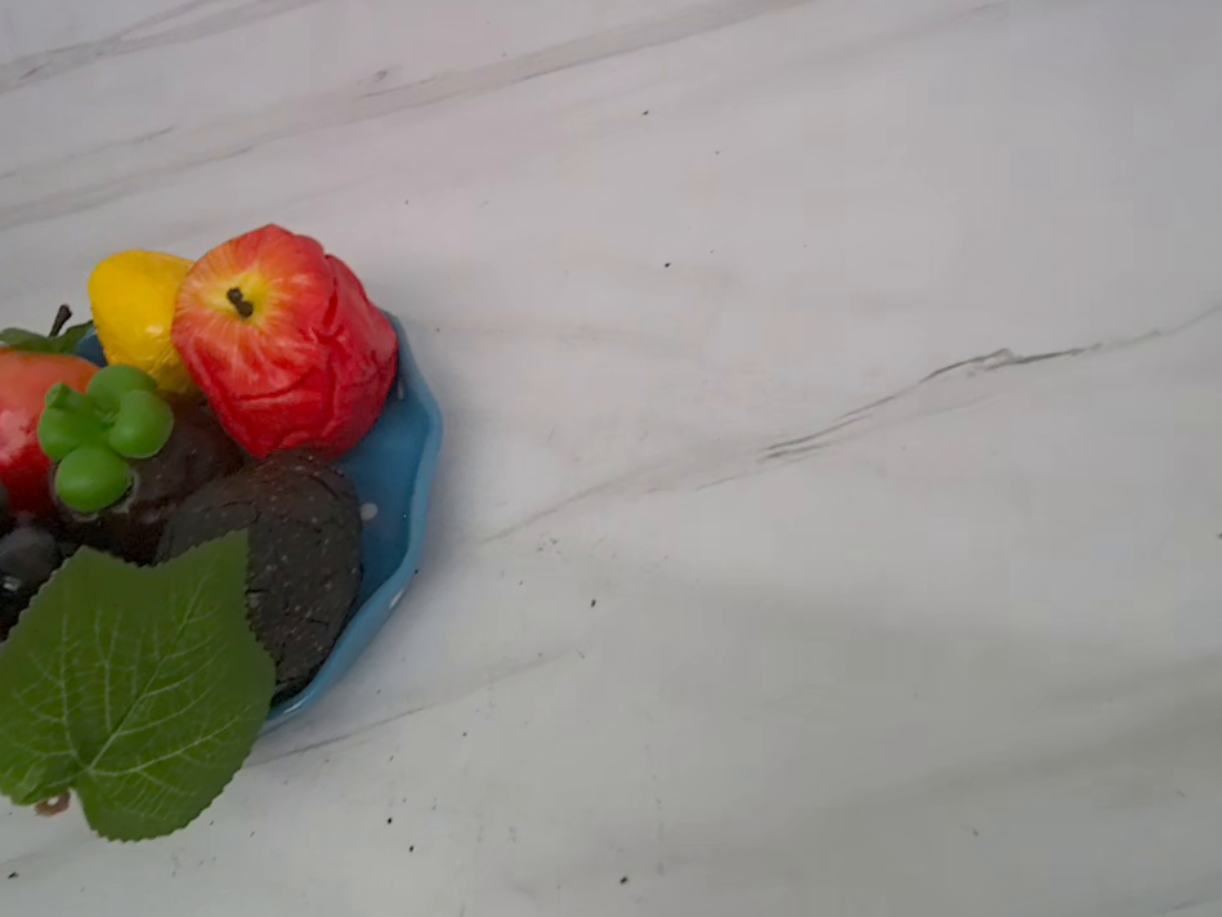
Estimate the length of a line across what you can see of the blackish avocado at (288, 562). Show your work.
Actual size: about 5.5 cm
Edges: (220, 479), (342, 628)
Apparent size = sqrt((342 - 220)^2 + (628 - 479)^2) = 193 px
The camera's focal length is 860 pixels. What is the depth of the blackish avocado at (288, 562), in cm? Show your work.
Distance = focal length * actual size / apparent size = 860 * 5.5 / 193 = 24.5 cm
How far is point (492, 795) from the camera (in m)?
0.27
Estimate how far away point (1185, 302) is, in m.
0.30
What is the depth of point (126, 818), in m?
0.22
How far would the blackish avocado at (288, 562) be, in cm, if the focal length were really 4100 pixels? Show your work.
Distance = focal length * actual size / apparent size = 4100 * 5.5 / 193 = 116.8 cm
